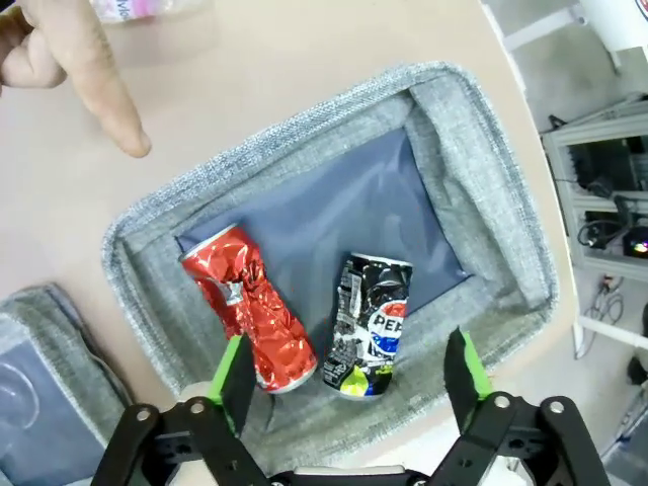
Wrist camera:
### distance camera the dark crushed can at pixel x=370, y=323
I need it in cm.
The camera is 27.1 cm from the dark crushed can at pixel x=370, y=323.

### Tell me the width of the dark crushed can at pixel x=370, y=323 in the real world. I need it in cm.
Around 5.3 cm across.

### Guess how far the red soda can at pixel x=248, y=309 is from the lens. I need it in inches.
Its depth is about 10.0 in.

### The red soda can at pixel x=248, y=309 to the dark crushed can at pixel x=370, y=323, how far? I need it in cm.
It comes to 9.0 cm.

